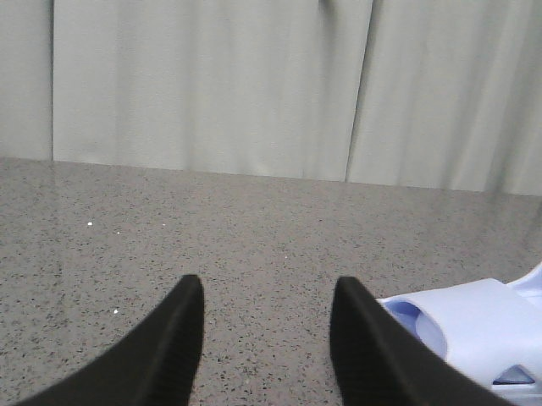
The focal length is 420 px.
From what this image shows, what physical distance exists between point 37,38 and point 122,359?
0.544 m

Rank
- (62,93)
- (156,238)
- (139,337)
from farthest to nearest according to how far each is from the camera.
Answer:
(62,93), (156,238), (139,337)

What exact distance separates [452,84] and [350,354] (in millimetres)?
659

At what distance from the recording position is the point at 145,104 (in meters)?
0.561

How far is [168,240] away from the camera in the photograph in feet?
1.361

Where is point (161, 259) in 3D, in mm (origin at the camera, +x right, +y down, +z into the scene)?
(-100, 67, 381)

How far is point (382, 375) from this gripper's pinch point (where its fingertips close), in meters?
0.046

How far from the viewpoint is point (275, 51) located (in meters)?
0.570

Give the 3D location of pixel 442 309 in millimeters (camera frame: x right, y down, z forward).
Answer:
(115, 83, 283)

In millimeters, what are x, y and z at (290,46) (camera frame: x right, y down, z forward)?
(26, -191, 571)

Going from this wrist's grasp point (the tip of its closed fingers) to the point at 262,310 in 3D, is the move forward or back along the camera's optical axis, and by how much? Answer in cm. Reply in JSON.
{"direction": "forward", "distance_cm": 21.5}

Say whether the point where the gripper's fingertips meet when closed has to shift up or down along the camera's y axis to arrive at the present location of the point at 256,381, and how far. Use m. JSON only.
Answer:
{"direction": "down", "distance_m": 0.090}

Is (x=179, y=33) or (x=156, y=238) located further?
(x=179, y=33)

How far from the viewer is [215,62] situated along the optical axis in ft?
1.868

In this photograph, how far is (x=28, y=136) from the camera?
54.9 centimetres

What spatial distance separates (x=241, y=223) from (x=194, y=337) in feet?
1.231

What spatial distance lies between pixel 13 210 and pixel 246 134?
30.4cm

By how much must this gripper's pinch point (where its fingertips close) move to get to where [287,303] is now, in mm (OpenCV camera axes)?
(14, 64, 229)

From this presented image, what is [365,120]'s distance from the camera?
24.62 inches

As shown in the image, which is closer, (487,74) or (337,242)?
(337,242)

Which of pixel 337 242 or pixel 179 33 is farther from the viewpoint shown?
pixel 179 33

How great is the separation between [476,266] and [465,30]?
0.384 metres

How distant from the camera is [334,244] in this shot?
45.2cm

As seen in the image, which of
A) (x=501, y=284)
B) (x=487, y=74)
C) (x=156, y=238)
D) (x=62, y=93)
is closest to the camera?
(x=501, y=284)

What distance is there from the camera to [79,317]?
0.972ft

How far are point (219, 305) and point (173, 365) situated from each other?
262 mm

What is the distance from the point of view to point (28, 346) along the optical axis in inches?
10.47
